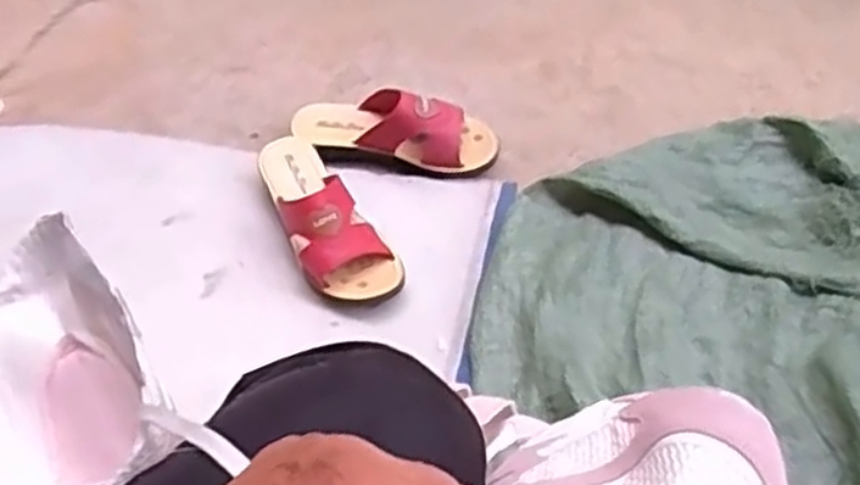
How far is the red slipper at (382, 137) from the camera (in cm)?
99.7
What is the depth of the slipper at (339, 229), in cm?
92.8
